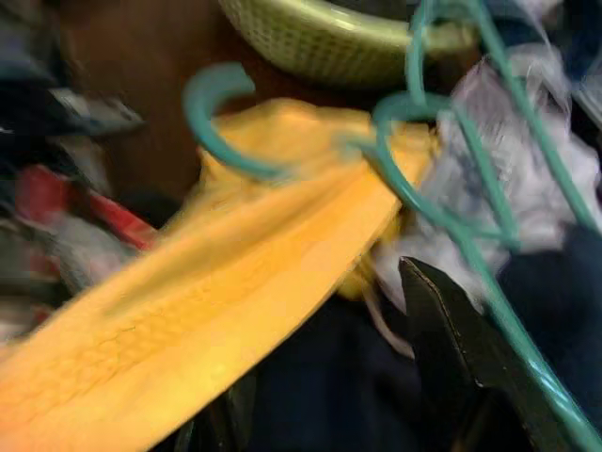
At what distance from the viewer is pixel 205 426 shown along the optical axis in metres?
0.070

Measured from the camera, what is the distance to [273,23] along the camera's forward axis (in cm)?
25.3

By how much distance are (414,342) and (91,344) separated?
0.237 ft

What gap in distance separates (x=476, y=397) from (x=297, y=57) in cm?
26.3

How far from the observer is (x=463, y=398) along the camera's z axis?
0.068 meters

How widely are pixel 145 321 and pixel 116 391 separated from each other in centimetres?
1.5

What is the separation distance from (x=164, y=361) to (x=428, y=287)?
6.0 centimetres

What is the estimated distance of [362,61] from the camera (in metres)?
0.264

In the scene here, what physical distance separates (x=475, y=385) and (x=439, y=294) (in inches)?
0.88

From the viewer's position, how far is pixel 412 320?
9.6 centimetres

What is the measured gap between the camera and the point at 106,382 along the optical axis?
2.84 inches

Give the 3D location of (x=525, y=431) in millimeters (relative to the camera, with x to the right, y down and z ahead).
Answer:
(37, 35, 63)

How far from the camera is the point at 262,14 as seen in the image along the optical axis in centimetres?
25.1

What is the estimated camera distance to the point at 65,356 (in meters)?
0.074

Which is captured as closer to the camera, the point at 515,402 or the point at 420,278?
the point at 515,402

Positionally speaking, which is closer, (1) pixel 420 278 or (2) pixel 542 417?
(2) pixel 542 417

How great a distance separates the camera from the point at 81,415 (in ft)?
0.222

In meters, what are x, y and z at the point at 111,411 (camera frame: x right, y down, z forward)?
(-0.034, 0.034, 0.068)

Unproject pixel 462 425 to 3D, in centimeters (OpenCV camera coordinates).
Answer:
(2.9, 3.7, 6.9)
